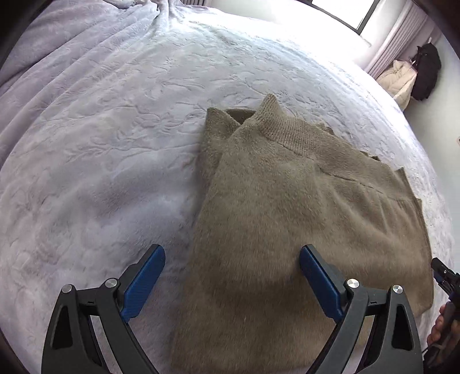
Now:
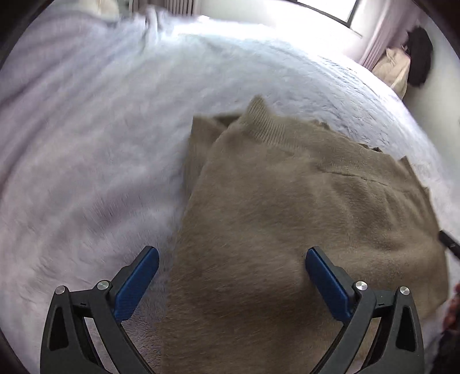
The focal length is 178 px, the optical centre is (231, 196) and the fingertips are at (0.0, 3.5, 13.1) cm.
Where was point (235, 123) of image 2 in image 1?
[250, 119]
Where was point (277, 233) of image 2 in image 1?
[289, 227]
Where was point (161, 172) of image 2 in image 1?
[173, 159]
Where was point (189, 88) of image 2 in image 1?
[202, 77]
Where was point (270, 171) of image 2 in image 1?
[281, 168]
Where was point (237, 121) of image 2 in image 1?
[251, 117]
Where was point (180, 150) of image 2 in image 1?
[193, 139]
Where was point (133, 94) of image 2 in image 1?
[145, 78]
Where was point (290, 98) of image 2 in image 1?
[299, 99]
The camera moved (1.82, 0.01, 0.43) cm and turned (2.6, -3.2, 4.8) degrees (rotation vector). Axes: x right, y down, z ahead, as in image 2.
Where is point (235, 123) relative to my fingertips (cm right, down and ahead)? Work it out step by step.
Same point in image 1: (250, 119)
Lens distortion: small
Corrected for the turn = (250, 119) rotated by (-2.6, 3.2, -4.8) degrees = (254, 126)
Shift in x = 254 - 235 = 19 px
Pixels from centre = 254 - 231 = 23 px
Depth = (focal length * move right - pixels from centre * move ahead) / shift = (178 * 1.82 - 23 * 0.43) / 19 = (323.96 - 9.89) / 19 = 314.07 / 19 = 16.5 cm
Right of the camera ~ 0.4 cm
Down from the camera ~ -7.2 cm
Offset = (right, down, depth) - fingertips = (0.4, -7.2, 16.5) - (0.0, 3.5, 13.1) = (0.4, -10.7, 3.4) cm
Between the fingers? no
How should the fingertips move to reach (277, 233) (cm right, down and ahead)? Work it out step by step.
Same point in image 1: (289, 227)
Lens distortion: small
Corrected for the turn = (289, 227) rotated by (-2.6, 3.2, -4.8) degrees = (304, 231)
Shift in x = 304 - 277 = 27 px
Pixels from centre = 304 - 231 = 73 px
Depth = (focal length * move right - pixels from centre * move ahead) / shift = (178 * 1.82 - 73 * 0.43) / 27 = (323.96 - 31.39) / 27 = 292.57 / 27 = 10.8 cm
Right of the camera ~ 2.9 cm
Down from the camera ~ 2.4 cm
Offset = (right, down, depth) - fingertips = (2.9, 2.4, 10.8) - (0.0, 3.5, 13.1) = (2.9, -1.1, -2.3) cm
Between the fingers? maybe
